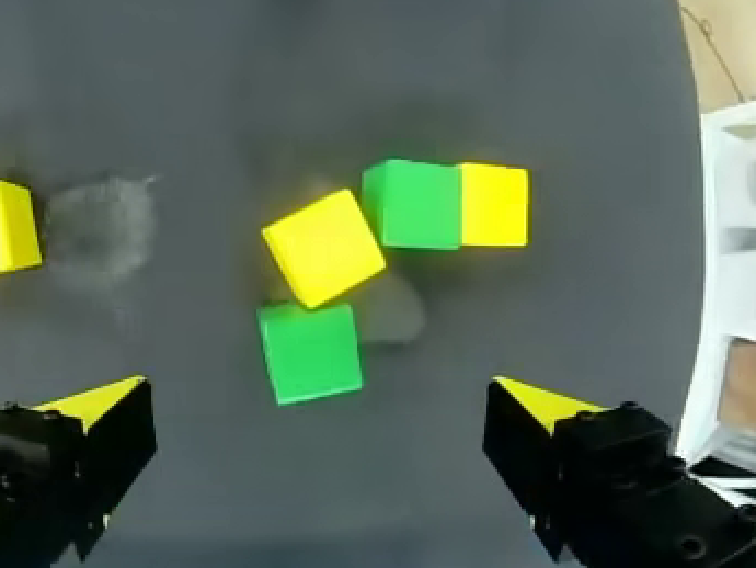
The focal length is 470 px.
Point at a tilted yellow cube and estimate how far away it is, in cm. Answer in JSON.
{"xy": [325, 246], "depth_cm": 14.7}
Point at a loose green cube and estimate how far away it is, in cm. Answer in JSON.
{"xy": [312, 351], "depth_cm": 14.5}
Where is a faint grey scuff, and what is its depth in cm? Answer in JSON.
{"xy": [104, 229], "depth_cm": 15.9}
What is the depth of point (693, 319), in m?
0.22
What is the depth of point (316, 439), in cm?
17.2
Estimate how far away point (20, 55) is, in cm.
15.3
